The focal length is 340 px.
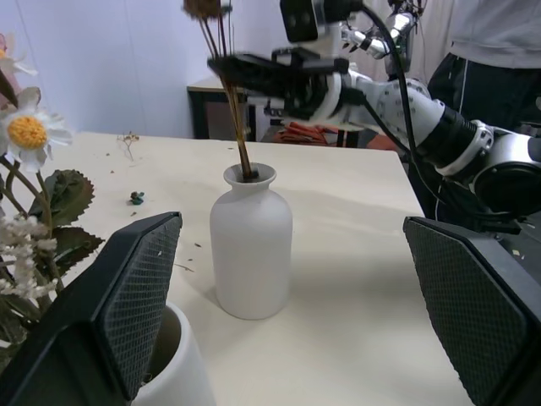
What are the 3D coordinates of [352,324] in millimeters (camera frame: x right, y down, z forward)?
(83, 121, 333)

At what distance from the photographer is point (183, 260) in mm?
405

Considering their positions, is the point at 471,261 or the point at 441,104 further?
the point at 441,104

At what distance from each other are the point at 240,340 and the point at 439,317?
26.4 centimetres

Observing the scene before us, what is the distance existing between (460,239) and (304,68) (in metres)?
0.26

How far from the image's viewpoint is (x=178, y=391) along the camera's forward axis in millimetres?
153

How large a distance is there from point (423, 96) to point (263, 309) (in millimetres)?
271

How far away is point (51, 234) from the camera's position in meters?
0.15

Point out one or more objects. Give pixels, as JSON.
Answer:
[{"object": "person", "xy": [499, 51]}]

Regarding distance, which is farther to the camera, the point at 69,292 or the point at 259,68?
the point at 259,68

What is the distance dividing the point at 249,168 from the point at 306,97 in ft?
0.29

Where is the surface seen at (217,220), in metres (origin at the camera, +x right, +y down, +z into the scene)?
(-0.049, 0.015, 0.308)

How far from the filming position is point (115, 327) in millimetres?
60

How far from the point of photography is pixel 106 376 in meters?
0.06

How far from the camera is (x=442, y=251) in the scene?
82 mm

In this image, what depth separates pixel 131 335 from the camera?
66 millimetres

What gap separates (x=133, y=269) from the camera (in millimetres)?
67
